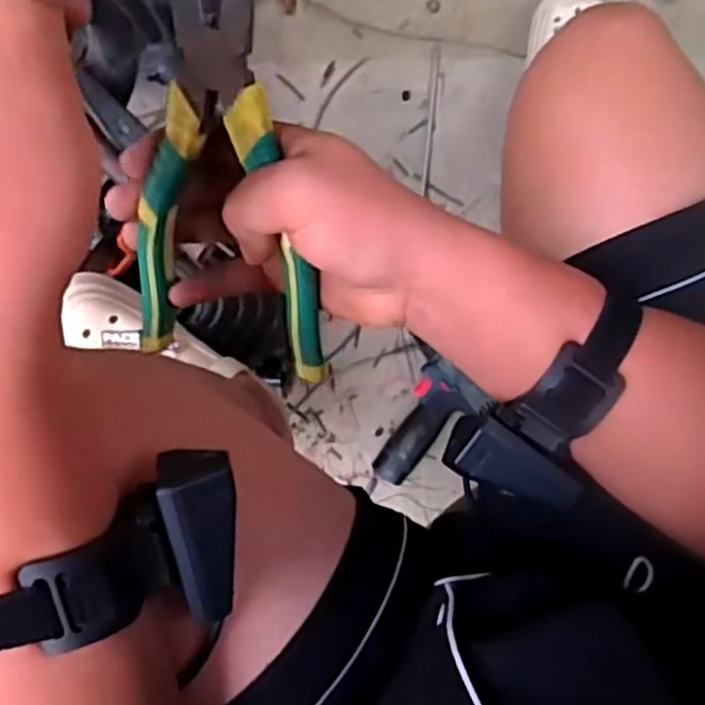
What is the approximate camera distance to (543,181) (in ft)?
1.451

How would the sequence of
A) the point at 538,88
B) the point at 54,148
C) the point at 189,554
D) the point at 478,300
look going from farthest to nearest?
the point at 538,88 → the point at 478,300 → the point at 189,554 → the point at 54,148

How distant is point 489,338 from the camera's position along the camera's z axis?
0.339 m

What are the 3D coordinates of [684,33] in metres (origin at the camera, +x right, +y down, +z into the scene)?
(0.480, -0.450, 1.055)

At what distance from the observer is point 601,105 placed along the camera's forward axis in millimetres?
414

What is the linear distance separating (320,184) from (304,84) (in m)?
0.776

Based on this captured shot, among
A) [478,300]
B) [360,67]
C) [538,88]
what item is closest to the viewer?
[478,300]

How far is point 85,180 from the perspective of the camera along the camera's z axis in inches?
9.80

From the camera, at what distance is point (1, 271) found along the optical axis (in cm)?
23.9

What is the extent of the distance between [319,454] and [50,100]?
0.849 m

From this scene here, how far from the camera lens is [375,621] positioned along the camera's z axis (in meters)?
0.388

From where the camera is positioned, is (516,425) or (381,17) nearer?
(516,425)

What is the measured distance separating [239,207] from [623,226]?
20.7 centimetres

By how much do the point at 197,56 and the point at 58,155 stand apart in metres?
0.125

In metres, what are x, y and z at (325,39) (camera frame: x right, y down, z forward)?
(-0.026, -0.403, 1.035)

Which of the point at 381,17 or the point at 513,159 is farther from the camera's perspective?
the point at 381,17

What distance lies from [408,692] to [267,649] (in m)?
0.079

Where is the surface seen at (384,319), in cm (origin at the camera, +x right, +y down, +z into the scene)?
(1.7, -1.4, 36.0)

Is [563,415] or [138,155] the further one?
[138,155]

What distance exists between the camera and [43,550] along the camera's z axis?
261 mm

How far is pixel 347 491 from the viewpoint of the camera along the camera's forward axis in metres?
0.452

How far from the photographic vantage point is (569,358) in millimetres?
331

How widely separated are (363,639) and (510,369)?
0.167 metres
